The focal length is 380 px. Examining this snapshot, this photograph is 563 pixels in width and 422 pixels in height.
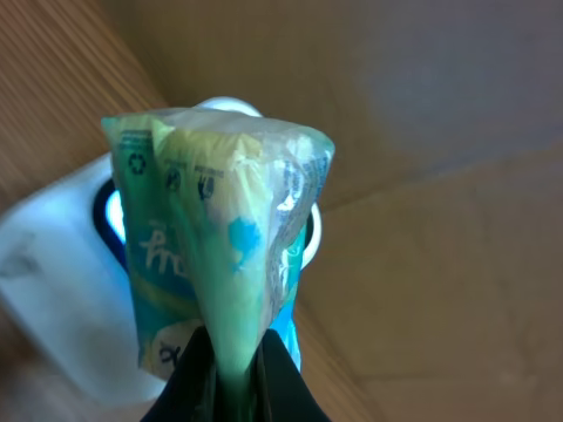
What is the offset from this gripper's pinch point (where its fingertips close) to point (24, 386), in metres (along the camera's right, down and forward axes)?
(-0.099, 0.039, 0.055)

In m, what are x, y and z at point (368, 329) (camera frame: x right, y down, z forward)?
(0.062, 0.086, 0.282)

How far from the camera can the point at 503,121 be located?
17.9cm

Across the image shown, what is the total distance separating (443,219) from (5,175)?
224 millimetres

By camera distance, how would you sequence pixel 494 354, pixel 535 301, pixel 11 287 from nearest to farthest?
pixel 11 287
pixel 535 301
pixel 494 354

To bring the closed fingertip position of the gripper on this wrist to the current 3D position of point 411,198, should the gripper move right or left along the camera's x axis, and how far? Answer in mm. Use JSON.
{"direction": "right", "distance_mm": 80}

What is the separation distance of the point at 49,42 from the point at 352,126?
0.576 feet

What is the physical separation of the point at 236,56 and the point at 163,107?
0.062m

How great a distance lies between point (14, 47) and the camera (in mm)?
187

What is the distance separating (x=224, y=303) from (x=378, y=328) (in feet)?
0.753

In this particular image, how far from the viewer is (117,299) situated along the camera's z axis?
0.423 feet

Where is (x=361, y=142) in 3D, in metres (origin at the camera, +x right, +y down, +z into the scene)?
(0.044, -0.038, 0.214)

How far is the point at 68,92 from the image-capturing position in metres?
0.201

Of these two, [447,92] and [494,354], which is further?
[494,354]

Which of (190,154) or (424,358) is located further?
(424,358)

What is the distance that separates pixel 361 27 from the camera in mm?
186

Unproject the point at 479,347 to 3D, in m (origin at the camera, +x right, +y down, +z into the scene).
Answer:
(0.121, 0.084, 0.246)

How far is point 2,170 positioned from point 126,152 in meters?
0.130

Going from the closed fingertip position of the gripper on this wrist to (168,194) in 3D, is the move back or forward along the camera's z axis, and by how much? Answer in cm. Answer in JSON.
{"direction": "back", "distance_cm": 1.8}

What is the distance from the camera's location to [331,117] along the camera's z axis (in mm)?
215

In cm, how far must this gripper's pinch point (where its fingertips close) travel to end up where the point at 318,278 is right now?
19.0

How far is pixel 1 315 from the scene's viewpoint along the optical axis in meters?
0.151

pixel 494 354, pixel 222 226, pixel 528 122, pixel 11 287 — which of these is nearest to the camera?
pixel 222 226

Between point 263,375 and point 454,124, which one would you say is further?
point 454,124

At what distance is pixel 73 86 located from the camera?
0.671 ft

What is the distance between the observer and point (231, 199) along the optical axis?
67mm

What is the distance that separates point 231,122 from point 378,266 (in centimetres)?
19.3
